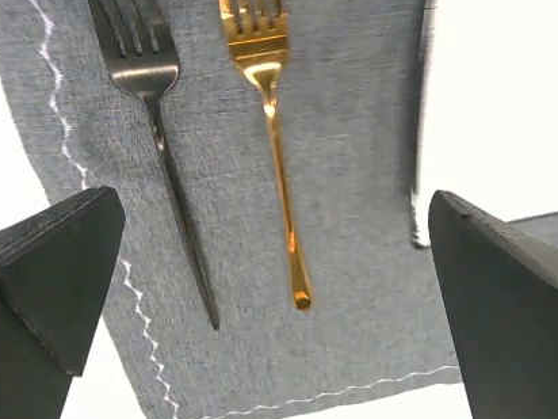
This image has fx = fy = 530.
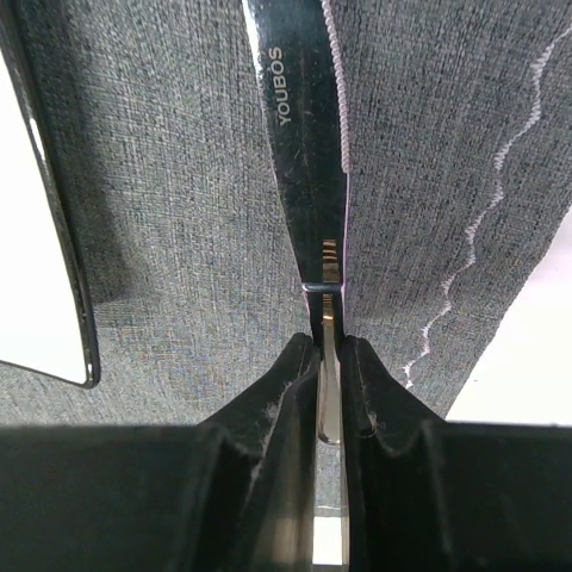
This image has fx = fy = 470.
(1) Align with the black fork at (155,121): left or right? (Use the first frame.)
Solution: left
